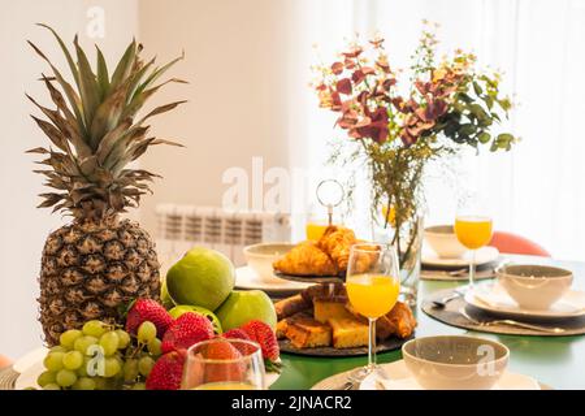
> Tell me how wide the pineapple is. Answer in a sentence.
The pineapple measures 0.12 metres across.
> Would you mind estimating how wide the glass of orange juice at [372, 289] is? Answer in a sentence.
Measured across, the glass of orange juice at [372, 289] comes to 0.06 metres.
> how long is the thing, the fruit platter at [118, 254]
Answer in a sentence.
Judging from the image, the fruit platter at [118, 254] is about 0.44 metres long.
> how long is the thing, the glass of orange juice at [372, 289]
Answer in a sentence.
The estimated length of the glass of orange juice at [372, 289] is 0.16 metres.
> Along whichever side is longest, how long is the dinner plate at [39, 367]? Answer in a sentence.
Physically, the dinner plate at [39, 367] is about 0.29 metres in length.
